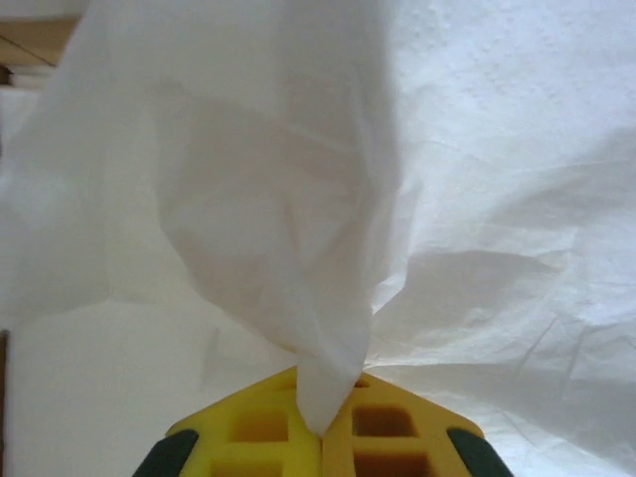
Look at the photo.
- How far does the white napkin near 298,248 sit from the point at 464,182 (millimetres)? No need to be exact.
- approx 59 millimeters
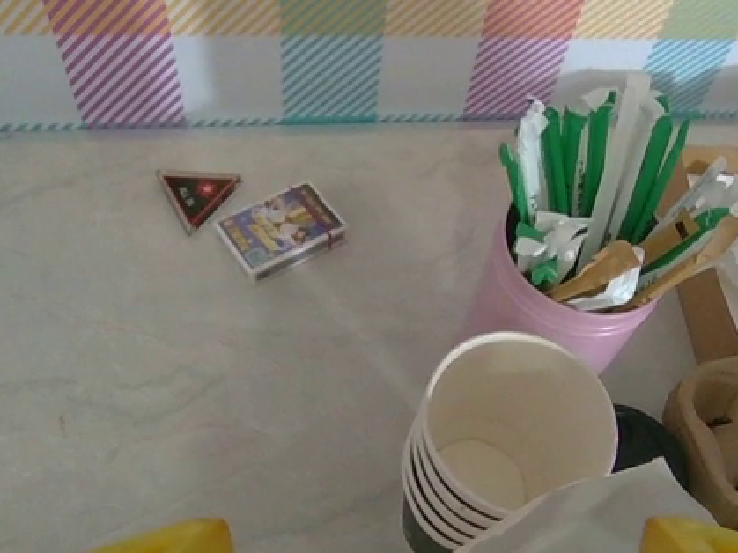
- How far does the point at 559,434 sit from the point at 472,457 (millimetres)? No need to be exact.
- approx 66 millimeters
